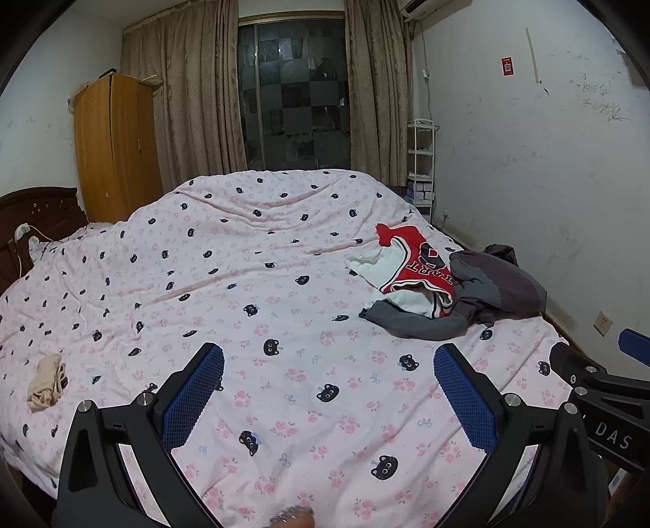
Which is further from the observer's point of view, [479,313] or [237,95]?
[237,95]

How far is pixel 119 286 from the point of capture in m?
0.62

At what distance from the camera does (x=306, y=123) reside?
1.85 meters

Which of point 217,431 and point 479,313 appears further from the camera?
point 479,313

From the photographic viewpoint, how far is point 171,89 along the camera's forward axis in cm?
135.6

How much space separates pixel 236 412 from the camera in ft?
0.93

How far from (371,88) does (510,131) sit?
1.22 meters

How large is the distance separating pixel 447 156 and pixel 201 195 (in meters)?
1.74

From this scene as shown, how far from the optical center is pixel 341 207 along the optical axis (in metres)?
0.89

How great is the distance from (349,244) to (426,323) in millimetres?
392

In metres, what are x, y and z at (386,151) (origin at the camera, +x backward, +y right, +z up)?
(-1.893, 0.518, 1.051)

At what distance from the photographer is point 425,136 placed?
5.696ft

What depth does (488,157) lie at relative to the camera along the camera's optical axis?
1.18 metres

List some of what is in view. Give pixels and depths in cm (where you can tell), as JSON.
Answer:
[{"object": "pink quilt", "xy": [264, 263], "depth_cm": 62.8}, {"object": "red jersey", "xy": [418, 263], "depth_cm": 53.6}, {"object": "small beige garment", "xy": [46, 382]}, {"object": "wooden wardrobe", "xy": [115, 150]}, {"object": "white garment", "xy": [385, 267], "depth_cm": 60.3}]

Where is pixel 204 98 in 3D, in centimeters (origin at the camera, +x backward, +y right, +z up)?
(-150.3, -101.1, 147.1)

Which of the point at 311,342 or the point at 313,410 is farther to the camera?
the point at 311,342

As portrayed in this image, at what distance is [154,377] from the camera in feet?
1.06

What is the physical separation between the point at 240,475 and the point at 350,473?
0.12 meters
